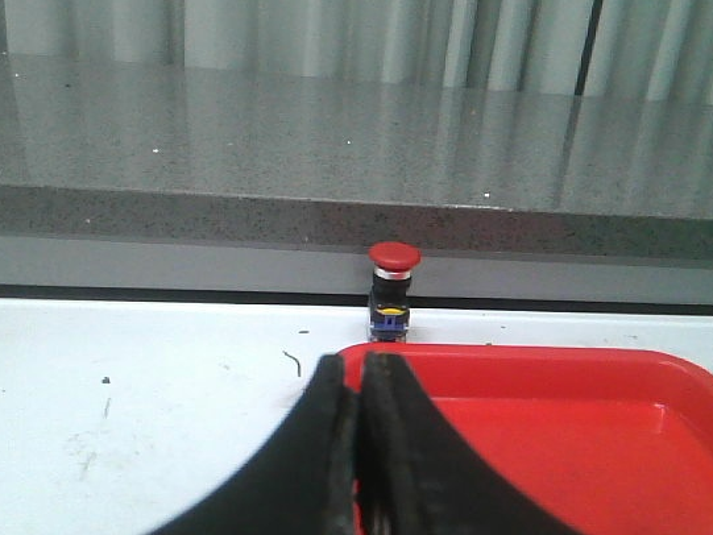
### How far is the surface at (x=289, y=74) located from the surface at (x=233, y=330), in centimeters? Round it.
roughly 70 centimeters

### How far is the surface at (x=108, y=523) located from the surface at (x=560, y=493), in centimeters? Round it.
roughly 24 centimeters

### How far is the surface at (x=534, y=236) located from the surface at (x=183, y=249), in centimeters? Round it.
roughly 29 centimeters

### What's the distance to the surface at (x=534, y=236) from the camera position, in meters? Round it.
Roughly 0.55 meters from the viewpoint.

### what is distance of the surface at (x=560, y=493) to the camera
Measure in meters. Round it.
I'd estimate 0.37 meters.

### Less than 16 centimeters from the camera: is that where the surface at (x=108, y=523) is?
no

